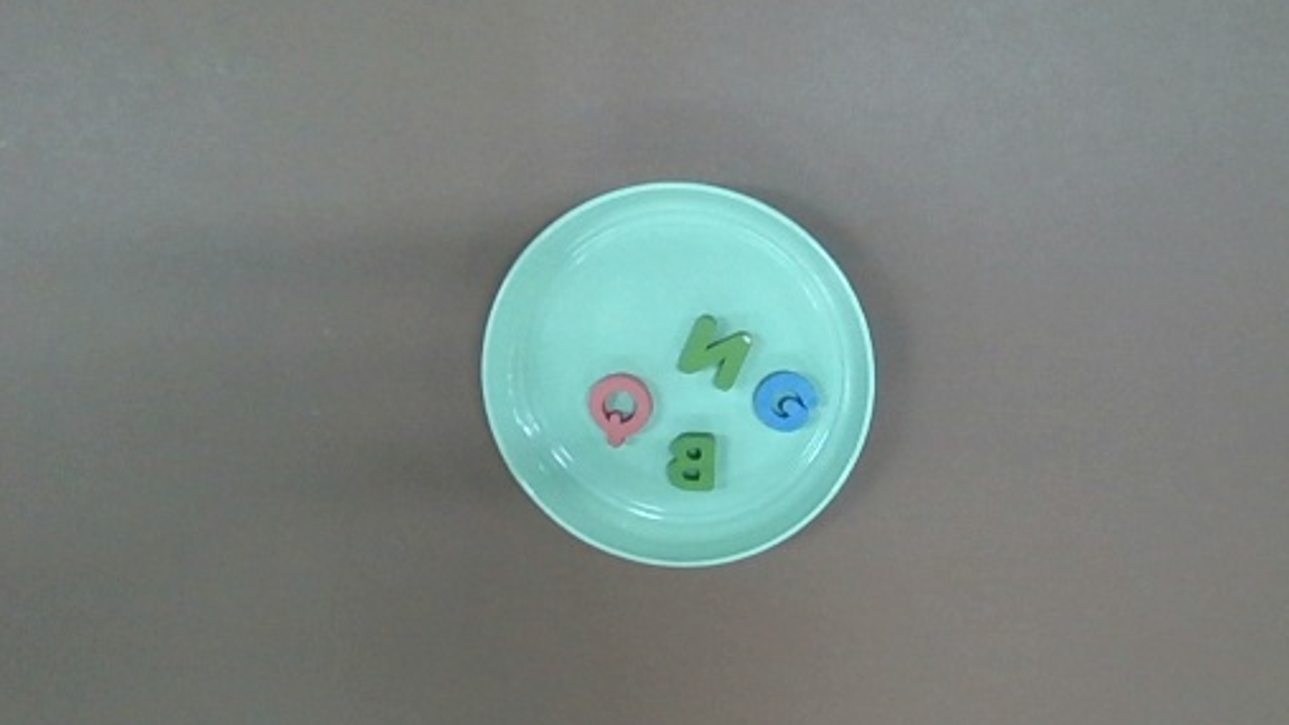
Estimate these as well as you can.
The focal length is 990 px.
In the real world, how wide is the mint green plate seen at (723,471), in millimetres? roughly 196 millimetres
